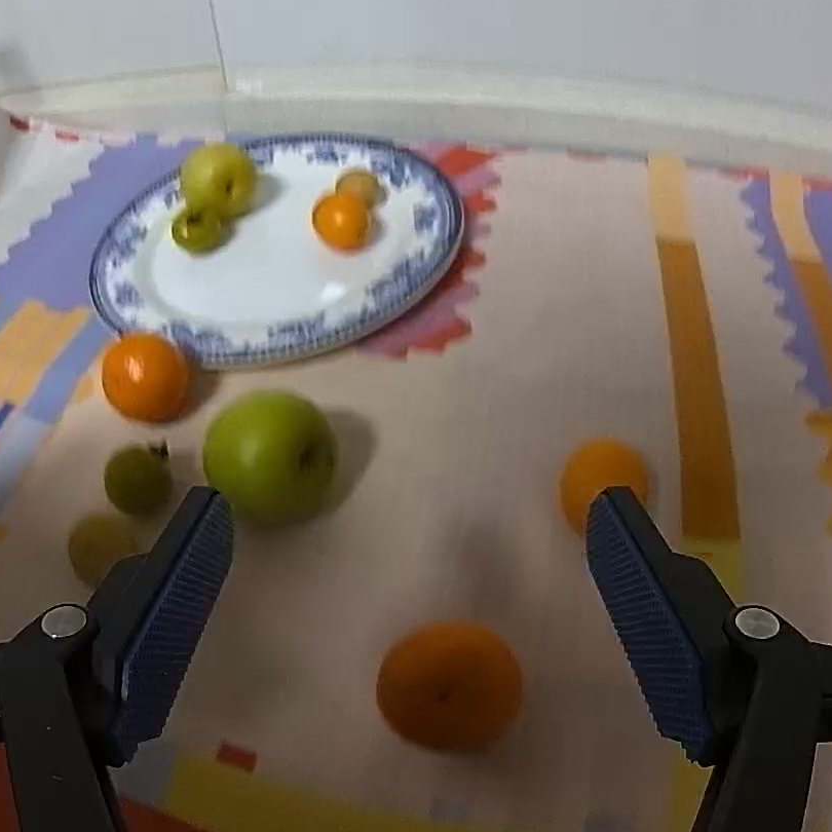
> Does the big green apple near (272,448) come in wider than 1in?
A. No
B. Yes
B.
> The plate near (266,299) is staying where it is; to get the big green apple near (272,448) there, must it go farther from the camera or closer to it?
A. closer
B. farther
B.
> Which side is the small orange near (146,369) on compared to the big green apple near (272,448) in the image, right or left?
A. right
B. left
B.
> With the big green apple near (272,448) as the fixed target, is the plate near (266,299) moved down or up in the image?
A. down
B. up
A.
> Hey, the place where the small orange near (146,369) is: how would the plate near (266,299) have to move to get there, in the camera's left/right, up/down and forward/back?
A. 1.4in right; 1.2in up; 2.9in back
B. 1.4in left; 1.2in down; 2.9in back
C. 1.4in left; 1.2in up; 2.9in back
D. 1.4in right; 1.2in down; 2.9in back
B.
